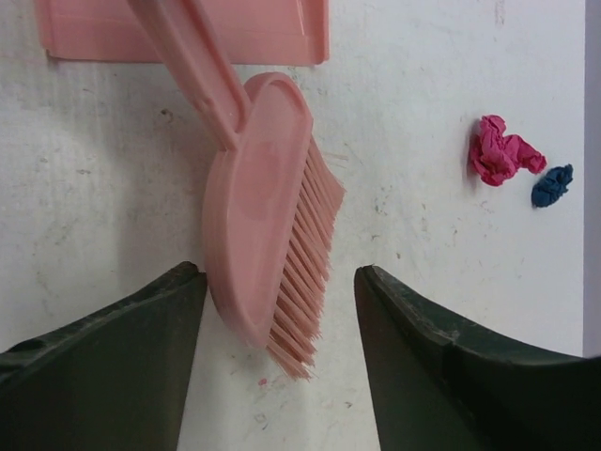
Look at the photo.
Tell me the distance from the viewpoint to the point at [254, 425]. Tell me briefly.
That's 8.8 inches.
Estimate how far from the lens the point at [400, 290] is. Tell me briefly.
4.6 inches.
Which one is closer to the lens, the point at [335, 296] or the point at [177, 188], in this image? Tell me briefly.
Should be the point at [177, 188].
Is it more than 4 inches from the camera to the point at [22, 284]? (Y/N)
Y.
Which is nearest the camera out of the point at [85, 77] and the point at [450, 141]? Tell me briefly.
The point at [85, 77], I think.
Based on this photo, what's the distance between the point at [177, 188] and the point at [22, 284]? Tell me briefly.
The distance is about 2.9 inches.
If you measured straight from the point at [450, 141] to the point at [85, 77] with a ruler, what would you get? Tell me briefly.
Somewhere around 10.5 inches.
